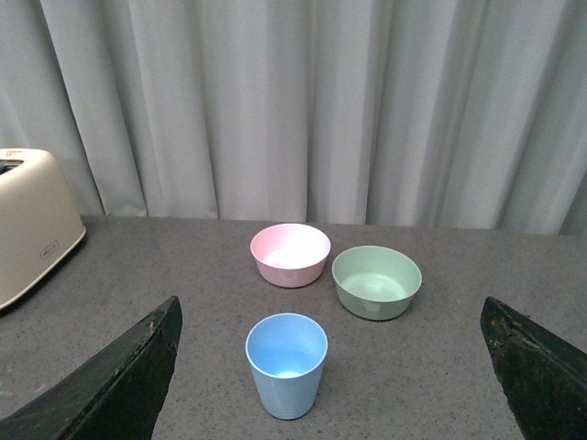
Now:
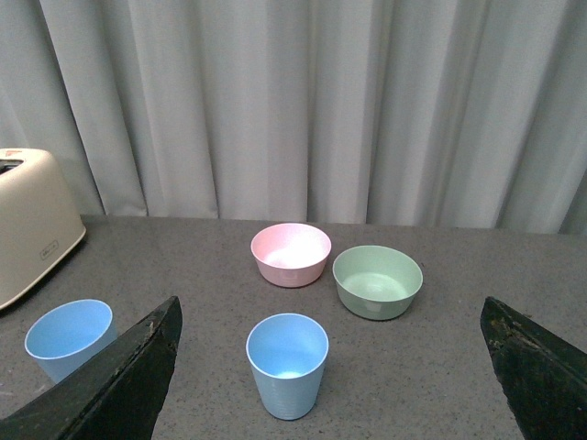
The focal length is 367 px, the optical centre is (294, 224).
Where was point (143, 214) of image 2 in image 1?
[143, 214]
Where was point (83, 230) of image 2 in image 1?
[83, 230]
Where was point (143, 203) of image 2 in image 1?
[143, 204]
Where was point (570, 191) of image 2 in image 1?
[569, 191]
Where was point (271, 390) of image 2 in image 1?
[270, 390]
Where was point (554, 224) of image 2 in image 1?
[553, 224]
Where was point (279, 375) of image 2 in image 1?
[278, 375]
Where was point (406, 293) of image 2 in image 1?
[405, 294]
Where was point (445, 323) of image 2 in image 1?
[444, 323]
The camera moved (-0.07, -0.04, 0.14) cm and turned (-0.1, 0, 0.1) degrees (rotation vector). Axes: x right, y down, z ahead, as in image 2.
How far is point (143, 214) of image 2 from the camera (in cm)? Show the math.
Same point in image 1: (143, 214)
Lens distortion: small
Without the rotation = (143, 214) rotated by (0.1, 0, -0.1) degrees = (143, 214)
Parallax in x = 143 - 143 = 0 px, too small to triangulate
Estimated depth ~ 72.6 cm
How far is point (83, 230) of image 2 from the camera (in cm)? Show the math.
Same point in image 1: (83, 230)
Lens distortion: small
Without the rotation = (83, 230) rotated by (0.1, 0, -0.1) degrees = (83, 230)
Parallax in x = 83 - 83 = 0 px, too small to triangulate
Estimated depth ~ 63.1 cm
